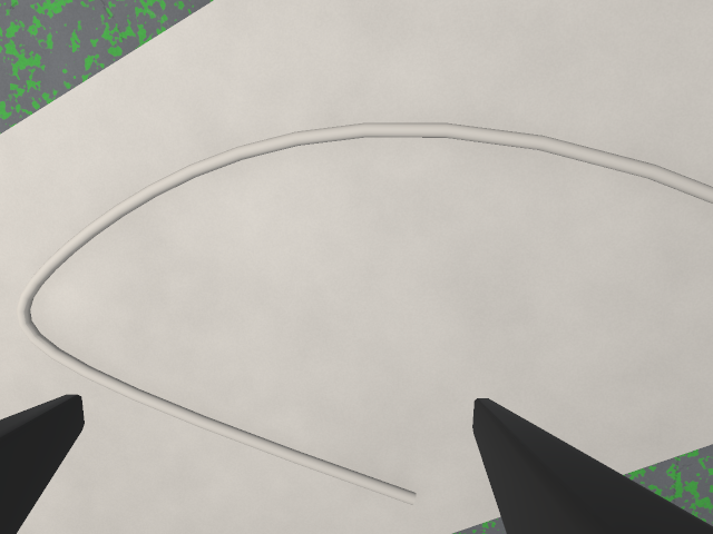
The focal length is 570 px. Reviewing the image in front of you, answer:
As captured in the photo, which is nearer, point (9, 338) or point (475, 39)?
point (475, 39)

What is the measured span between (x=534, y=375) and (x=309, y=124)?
5.12 inches

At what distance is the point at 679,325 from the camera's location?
0.705 ft

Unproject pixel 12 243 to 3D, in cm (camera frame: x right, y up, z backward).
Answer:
(-14.3, 1.0, -23.0)

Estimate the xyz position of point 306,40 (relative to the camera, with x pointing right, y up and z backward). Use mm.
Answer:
(-18, 81, -201)

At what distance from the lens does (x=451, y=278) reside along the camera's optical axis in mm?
218

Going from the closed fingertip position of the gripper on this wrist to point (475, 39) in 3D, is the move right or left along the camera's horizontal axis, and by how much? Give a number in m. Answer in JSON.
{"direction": "right", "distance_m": 0.054}

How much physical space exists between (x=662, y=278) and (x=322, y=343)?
129mm

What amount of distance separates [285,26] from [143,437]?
18.2cm

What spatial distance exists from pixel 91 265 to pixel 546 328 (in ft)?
0.60

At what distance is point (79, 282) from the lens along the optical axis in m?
0.23

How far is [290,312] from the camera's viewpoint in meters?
0.23

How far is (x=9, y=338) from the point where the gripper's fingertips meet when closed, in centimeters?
20.1

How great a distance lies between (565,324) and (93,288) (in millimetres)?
190

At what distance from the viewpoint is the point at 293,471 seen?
24.5 cm

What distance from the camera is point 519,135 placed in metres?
0.20

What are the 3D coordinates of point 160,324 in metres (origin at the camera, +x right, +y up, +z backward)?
(-0.082, -0.024, -0.233)

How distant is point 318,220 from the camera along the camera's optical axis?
21.7 centimetres

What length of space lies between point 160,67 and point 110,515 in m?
0.20

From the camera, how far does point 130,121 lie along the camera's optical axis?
214mm

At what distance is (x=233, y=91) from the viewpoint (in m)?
0.21
